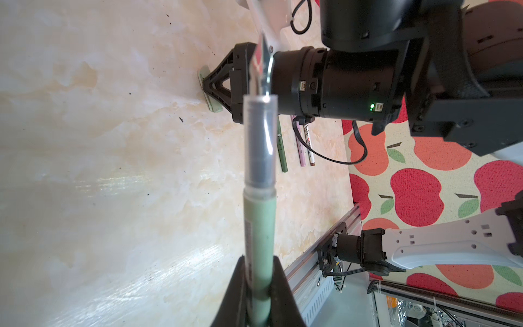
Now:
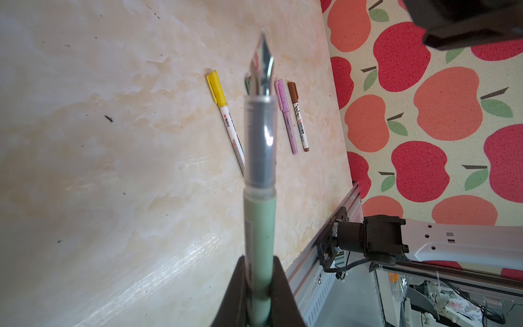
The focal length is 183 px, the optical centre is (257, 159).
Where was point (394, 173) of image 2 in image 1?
[393, 197]
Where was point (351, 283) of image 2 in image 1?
[348, 297]
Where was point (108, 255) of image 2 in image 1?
[172, 212]
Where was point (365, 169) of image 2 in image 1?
[365, 192]
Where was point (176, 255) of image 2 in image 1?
[211, 225]
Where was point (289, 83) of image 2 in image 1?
hidden
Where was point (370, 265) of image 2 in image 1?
[368, 285]
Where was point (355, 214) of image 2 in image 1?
[355, 231]
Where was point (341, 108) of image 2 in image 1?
[345, 133]
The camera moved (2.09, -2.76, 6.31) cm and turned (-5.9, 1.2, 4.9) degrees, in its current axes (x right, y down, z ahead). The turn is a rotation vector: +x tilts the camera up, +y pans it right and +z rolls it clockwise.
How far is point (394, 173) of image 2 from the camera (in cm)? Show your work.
Match in image 1: (393, 197)
Lens distortion: small
Corrected for the turn = (393, 197) rotated by (5.9, -1.2, -4.9) degrees = (387, 166)
Parallax in x = 387 - 394 = -7 px, too small to triangulate
Depth by eye ≈ 62.5 cm
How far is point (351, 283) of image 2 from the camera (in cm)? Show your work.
Match in image 1: (348, 297)
Lens distortion: small, but non-square pixels can throw off triangulation
Depth by eye ≈ 51.6 cm
